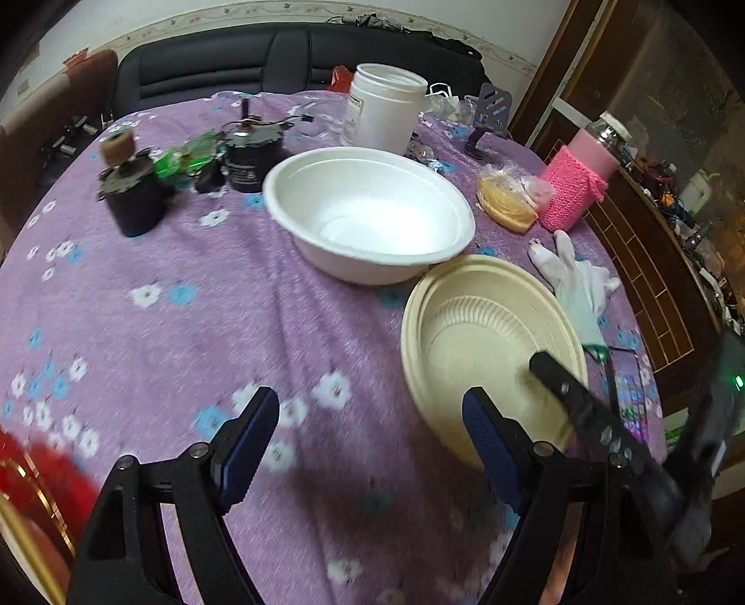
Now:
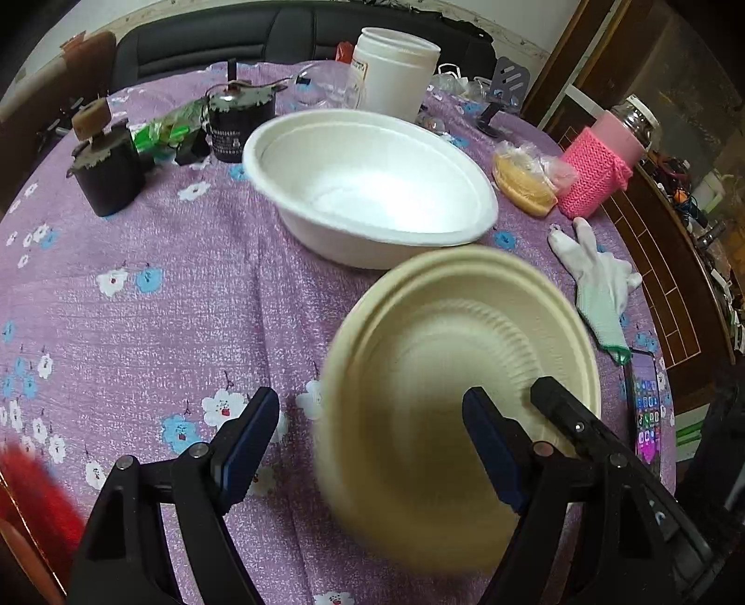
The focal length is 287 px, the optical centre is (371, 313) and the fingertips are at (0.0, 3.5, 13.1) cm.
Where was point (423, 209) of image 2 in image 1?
[414, 233]
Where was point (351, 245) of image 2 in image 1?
[355, 267]
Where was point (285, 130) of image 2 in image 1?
[296, 168]
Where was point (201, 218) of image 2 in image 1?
[224, 242]
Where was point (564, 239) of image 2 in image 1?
[542, 251]
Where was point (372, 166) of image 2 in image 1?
[370, 196]
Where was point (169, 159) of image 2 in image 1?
[188, 187]
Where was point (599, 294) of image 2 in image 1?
[576, 299]
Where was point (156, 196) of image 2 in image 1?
[180, 220]
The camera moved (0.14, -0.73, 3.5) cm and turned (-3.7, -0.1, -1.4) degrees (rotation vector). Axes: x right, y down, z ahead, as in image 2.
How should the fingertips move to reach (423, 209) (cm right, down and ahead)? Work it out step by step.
In image 1: (414, 233)
Lens distortion: small
Without the rotation = (414, 233) rotated by (3.7, 0.1, 1.4) degrees = (418, 214)
Parallax in x = 418 - 423 = -5 px, too small to triangulate
Depth by eye ≈ 17.8 cm
Right of the camera ≈ 3.4 cm
Down from the camera ≈ -6.8 cm
Offset = (right, down, depth) - fingertips = (3.4, -6.8, 17.8) - (0.0, 3.5, 13.1) = (3.4, -10.3, 4.7) cm
Between the fingers? no
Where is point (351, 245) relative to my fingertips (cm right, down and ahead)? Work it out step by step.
In image 1: (355, 267)
Lens distortion: small
Without the rotation = (355, 267) rotated by (3.7, 0.1, 1.4) degrees = (357, 247)
Parallax in x = 357 - 351 = 6 px, too small to triangulate
Depth by eye ≈ 12.6 cm
Right of the camera = (x - centre x) · depth / focal length = (351 - 371) · 12.6 / 287 = -0.9 cm
Down from the camera = (y - centre y) · depth / focal length = (245 - 313) · 12.6 / 287 = -3.0 cm
Offset = (right, down, depth) - fingertips = (-0.9, -3.0, 12.6) - (0.0, 3.5, 13.1) = (-0.9, -6.5, -0.5) cm
Between the fingers? no
